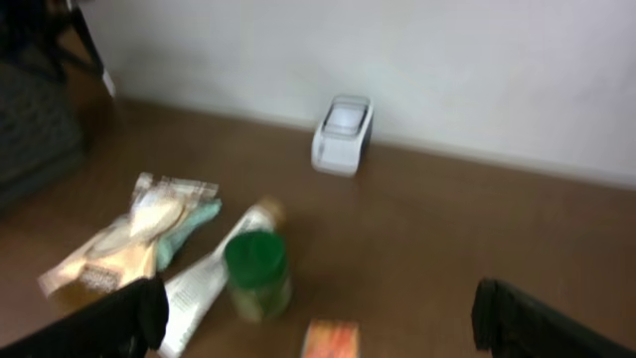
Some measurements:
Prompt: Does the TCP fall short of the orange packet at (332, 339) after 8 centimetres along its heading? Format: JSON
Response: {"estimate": true}

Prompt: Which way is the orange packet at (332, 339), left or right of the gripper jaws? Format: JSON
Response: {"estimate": "right"}

